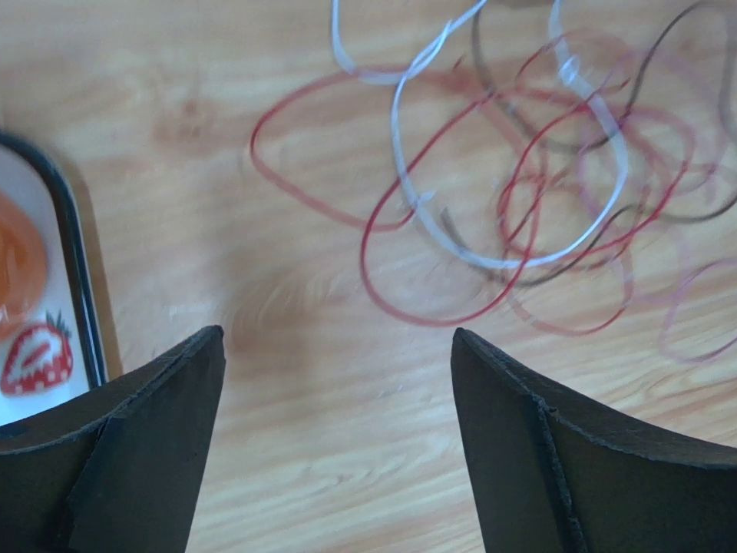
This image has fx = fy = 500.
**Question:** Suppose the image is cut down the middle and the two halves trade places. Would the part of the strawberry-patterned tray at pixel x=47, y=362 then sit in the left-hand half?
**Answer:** no

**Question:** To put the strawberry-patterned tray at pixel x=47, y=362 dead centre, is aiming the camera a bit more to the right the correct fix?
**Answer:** no

